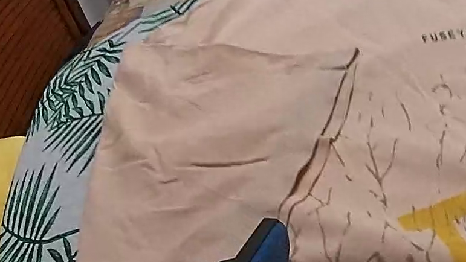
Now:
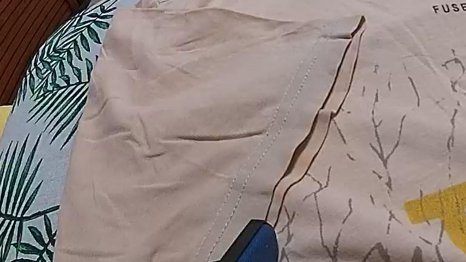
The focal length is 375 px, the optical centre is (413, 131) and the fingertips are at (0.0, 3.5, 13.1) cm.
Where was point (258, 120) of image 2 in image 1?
[264, 147]
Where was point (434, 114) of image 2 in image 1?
[424, 136]
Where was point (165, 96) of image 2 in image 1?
[177, 126]
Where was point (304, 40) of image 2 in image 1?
[303, 72]
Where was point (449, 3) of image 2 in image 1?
[437, 32]
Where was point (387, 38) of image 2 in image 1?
[380, 67]
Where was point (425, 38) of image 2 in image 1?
[415, 66]
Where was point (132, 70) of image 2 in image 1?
[144, 103]
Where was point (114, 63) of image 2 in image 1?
[127, 96]
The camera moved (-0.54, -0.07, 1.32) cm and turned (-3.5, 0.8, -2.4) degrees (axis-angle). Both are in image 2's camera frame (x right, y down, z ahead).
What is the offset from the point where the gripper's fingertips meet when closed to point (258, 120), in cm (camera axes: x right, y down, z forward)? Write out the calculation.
In image 1: (264, 147)
Lens distortion: too large to triangulate
Depth by eye ≈ 14.0 cm
Right of the camera ≈ -6.2 cm
Down from the camera ≈ -0.5 cm
From the fingertips = (right, down, depth) − fingertips = (-6.2, -0.5, 14.0) − (0.0, 3.5, 13.1) = (-6.2, -4.0, 0.9) cm
Would the fingertips close on that exact spot? no
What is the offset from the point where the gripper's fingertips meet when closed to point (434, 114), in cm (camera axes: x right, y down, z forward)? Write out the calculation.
In image 1: (424, 136)
Lens distortion: small
With the camera's turn undone = (424, 136) rotated by (3.5, -0.8, 2.4) degrees = (419, 113)
Disparity in x = 419 − 434 = -15 px
Pixels from centre = 419 − 413 = 6 px
Depth = (focal length × move right − pixels from centre × move ahead) ÷ disparity = (375 × (-0.54) − 6 × 1.32) ÷ (-15) = (-202.5 − 7.92) ÷ (-15) = -210.42 ÷ (-15) = 14.0 cm
Right of the camera = (x − centre x) × depth ÷ focal length = (434 − 413) × 14.0 ÷ 375 = 0.8 cm
Down from the camera = (y − centre y) × depth ÷ focal length = (114 − 131) × 14.0 ÷ 375 = -0.6 cm
From the fingertips = (right, down, depth) − fingertips = (0.8, -0.6, 14.0) − (0.0, 3.5, 13.1) = (0.8, -4.1, 0.9) cm
Would the fingertips close on that exact spot? no
